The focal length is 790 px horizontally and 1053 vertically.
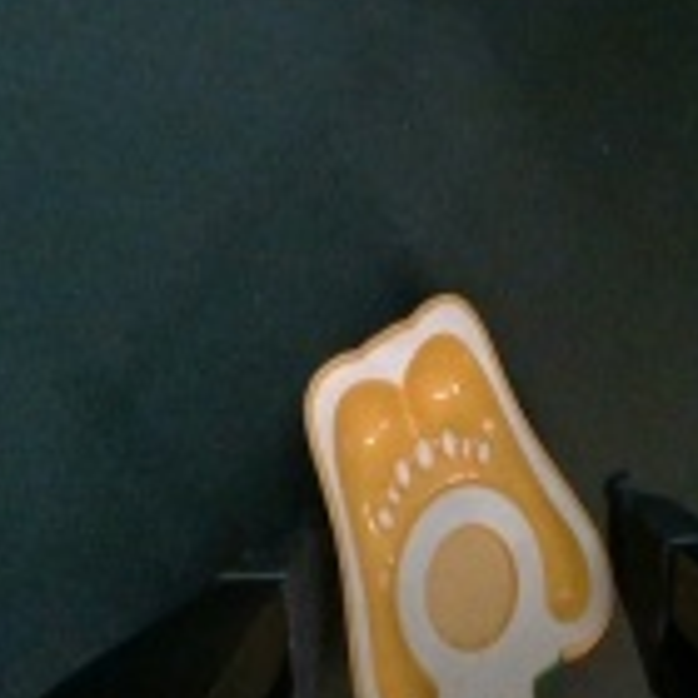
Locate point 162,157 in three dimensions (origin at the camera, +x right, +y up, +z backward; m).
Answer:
(-0.030, 0.023, -0.134)

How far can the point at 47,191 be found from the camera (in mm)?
131

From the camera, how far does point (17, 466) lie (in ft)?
0.44

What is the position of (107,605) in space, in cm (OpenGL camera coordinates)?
(-4.2, -3.3, -13.9)

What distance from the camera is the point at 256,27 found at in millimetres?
135

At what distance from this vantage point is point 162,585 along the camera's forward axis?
0.14 metres

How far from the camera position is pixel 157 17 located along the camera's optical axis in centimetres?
13.1

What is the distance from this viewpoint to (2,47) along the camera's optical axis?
0.419 ft

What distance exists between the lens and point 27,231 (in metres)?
0.13

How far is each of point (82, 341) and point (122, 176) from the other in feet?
0.07

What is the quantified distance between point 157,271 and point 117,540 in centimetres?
3.5

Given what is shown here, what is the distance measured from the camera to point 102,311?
0.13 m

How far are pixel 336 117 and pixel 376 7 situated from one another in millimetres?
16

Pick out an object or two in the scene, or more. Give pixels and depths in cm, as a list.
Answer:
- black table (102, 172): 13.2 cm
